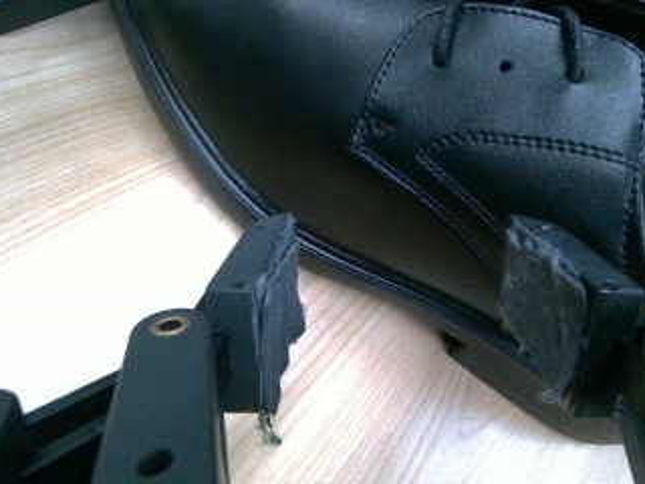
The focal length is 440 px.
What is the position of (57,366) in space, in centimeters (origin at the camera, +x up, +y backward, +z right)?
(-3.6, -13.4, -7.7)

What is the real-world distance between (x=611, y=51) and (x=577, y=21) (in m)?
0.01

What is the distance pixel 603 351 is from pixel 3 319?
15.6cm

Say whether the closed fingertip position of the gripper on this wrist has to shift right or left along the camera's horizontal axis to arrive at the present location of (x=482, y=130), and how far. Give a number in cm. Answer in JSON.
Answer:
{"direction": "right", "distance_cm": 2.3}

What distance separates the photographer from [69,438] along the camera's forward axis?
6.6cm

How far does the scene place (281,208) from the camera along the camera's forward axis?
0.15 meters

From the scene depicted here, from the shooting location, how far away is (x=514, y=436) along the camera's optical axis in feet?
0.53

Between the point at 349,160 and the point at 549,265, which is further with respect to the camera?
the point at 349,160

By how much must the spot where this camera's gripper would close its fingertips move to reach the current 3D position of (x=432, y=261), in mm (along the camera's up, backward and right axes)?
(2, -21, 15)

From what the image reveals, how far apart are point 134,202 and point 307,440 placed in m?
0.10

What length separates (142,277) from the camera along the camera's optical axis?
0.494 feet

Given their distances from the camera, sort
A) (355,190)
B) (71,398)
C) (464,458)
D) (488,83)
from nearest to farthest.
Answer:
1. (71,398)
2. (488,83)
3. (355,190)
4. (464,458)

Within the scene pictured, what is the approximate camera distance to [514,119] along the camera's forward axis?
0.11m

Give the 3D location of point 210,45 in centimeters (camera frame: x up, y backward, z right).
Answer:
(6.3, -14.2, -3.5)

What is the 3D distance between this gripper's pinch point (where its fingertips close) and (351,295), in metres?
0.06

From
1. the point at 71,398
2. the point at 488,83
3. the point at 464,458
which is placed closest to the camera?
the point at 71,398

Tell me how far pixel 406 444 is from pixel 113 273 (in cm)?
11.5

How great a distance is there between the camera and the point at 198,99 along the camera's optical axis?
15.3 centimetres

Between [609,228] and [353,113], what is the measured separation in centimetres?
7.3

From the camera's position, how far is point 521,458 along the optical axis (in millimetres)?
160

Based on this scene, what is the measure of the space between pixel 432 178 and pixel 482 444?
0.11 m

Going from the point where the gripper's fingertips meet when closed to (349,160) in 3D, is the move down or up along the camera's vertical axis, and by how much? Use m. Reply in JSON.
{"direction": "up", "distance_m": 0.031}

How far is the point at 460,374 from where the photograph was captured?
0.17m

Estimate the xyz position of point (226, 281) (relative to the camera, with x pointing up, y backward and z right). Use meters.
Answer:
(-0.007, -0.077, -0.016)

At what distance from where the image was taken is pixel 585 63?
10.4cm

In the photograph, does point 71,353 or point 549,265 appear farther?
point 71,353

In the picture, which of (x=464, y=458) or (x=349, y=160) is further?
(x=464, y=458)
